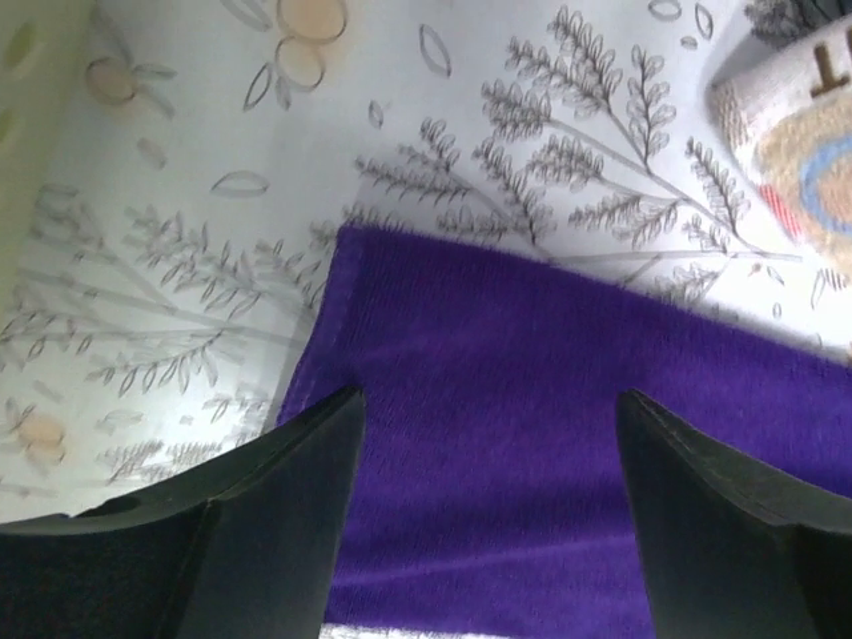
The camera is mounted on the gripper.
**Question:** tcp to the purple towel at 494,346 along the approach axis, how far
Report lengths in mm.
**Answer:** Approx. 10 mm.

